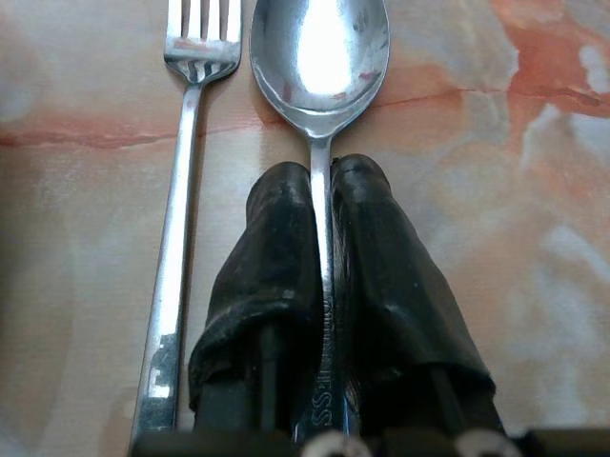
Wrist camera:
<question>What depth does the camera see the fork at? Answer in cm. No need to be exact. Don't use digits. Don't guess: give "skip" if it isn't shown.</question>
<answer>Ten centimetres</answer>
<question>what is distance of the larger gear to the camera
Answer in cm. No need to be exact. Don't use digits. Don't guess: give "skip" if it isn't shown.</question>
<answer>skip</answer>
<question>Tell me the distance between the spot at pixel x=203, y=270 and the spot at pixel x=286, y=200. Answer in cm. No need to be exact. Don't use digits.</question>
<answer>Three centimetres</answer>
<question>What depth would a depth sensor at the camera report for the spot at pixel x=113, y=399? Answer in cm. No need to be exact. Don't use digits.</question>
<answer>Eight centimetres</answer>
